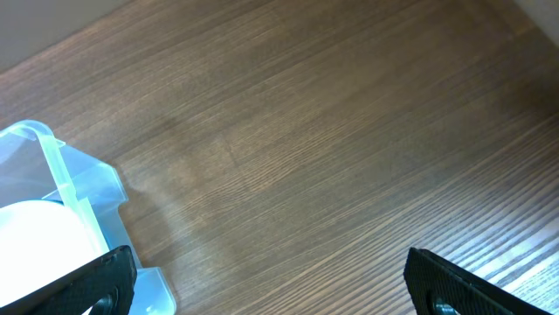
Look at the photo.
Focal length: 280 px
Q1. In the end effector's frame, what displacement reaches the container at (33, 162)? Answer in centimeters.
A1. 29.3cm left, then 7.5cm down, then 22.9cm forward.

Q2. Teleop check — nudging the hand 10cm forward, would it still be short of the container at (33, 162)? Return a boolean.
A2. True

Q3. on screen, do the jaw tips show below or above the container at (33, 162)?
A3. Below.

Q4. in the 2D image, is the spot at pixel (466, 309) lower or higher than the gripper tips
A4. Lower.

